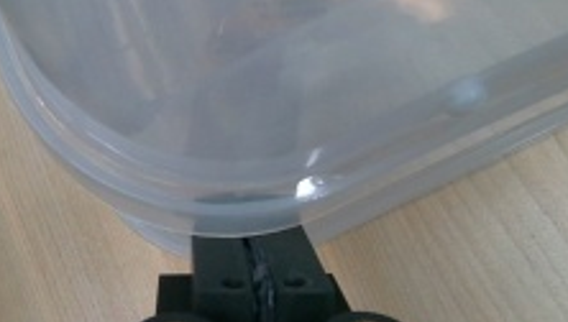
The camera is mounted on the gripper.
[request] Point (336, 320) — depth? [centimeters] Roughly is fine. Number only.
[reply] 7
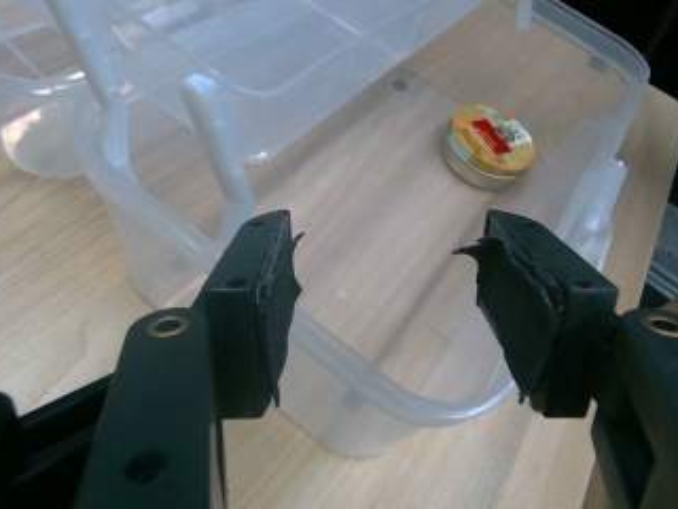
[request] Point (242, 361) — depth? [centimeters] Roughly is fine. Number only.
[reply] 8
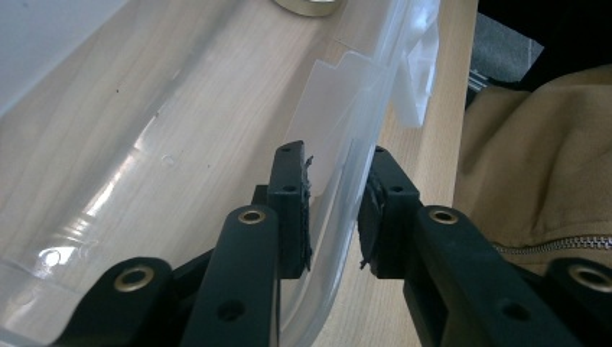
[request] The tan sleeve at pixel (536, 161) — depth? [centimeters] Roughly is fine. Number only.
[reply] 25
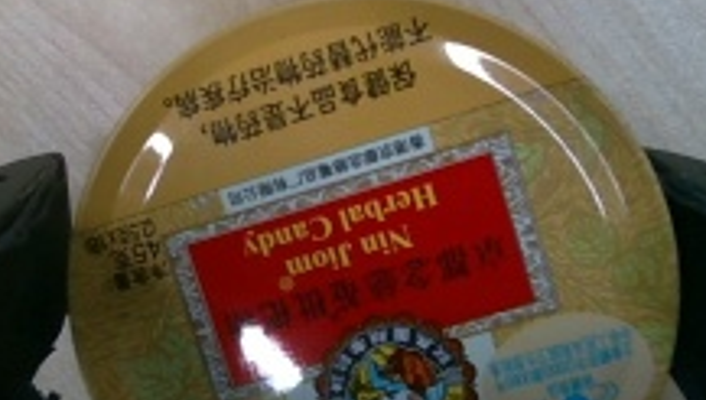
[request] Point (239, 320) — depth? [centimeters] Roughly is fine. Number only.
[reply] 7
